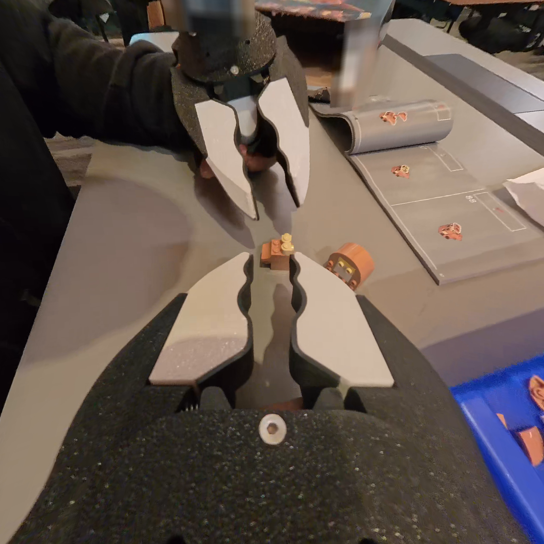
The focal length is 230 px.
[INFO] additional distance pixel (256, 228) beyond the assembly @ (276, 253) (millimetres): 45
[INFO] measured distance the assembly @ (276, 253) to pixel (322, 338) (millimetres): 114
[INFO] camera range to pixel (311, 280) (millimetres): 103
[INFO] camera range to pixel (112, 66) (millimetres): 245
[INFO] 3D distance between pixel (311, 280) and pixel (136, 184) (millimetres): 258
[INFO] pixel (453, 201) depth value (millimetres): 247
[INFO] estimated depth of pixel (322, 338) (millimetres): 76
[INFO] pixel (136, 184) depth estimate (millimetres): 262
